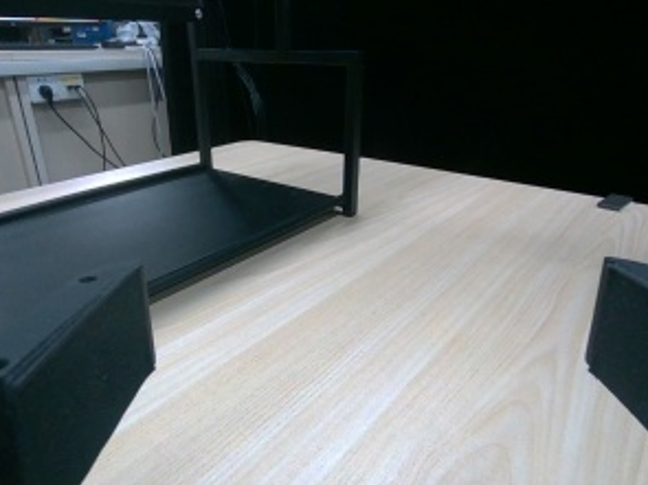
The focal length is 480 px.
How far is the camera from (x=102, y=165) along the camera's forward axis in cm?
171.8

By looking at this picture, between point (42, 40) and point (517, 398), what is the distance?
2.173 m

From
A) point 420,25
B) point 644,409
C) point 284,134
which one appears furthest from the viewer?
point 284,134

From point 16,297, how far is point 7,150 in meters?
1.428

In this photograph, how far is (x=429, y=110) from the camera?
3.890 feet

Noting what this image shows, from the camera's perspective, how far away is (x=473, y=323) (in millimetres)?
280

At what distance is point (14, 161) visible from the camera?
147.8 centimetres

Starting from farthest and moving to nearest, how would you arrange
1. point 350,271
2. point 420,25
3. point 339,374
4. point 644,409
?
point 420,25
point 350,271
point 339,374
point 644,409

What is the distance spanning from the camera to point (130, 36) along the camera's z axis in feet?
6.343

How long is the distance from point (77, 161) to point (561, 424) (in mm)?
1760

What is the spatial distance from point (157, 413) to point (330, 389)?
7.9cm

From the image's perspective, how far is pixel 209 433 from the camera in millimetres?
202

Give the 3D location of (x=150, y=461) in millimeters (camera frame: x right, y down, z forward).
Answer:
(-68, 87, 188)

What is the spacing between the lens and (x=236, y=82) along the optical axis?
1.545 meters

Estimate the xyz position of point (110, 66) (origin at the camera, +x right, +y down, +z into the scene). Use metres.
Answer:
(-0.740, -0.612, 1.664)

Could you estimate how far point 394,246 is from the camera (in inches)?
15.28

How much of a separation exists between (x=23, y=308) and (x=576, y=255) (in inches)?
15.17

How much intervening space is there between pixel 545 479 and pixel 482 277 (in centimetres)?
17.2

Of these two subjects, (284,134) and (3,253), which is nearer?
(3,253)

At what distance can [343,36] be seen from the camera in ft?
4.191

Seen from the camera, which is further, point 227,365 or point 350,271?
point 350,271

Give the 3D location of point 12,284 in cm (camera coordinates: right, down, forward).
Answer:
(-20.3, 2.7, 31.3)

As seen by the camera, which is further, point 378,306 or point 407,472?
point 378,306
